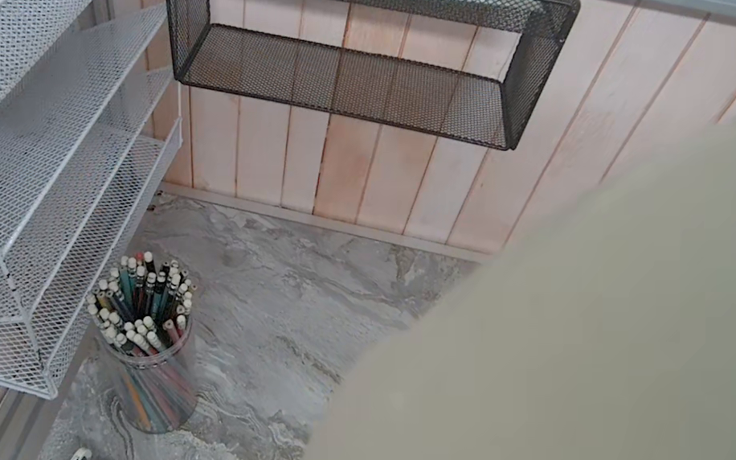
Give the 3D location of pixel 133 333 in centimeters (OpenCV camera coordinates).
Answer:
(-19.0, 7.8, 40.7)

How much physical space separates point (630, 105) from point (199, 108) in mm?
520

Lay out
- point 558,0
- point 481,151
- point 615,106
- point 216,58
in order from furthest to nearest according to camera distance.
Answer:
point 481,151, point 615,106, point 216,58, point 558,0

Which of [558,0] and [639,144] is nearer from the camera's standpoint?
[558,0]

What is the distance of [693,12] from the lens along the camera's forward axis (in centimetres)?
60.6

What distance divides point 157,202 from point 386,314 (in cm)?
35.4

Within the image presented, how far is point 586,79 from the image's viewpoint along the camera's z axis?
658 millimetres

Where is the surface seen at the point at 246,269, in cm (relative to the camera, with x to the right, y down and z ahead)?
(-16.6, 4.9, 69.8)

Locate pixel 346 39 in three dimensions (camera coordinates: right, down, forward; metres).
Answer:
(-0.031, -0.205, 0.638)

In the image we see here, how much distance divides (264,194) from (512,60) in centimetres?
38.1

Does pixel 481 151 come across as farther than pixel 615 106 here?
Yes

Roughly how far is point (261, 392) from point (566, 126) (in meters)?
0.463

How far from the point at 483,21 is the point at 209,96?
0.385 meters

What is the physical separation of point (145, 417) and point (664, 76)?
64.6 cm

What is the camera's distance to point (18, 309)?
0.318 metres

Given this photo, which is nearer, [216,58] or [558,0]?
[558,0]

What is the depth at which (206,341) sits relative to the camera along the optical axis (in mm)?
619

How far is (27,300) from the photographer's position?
339 millimetres

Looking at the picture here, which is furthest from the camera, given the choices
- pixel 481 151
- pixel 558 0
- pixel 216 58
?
pixel 481 151

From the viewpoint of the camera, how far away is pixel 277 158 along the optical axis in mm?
752

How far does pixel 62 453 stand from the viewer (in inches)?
19.68

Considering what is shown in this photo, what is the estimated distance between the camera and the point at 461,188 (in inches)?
30.17

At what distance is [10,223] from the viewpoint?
0.987ft
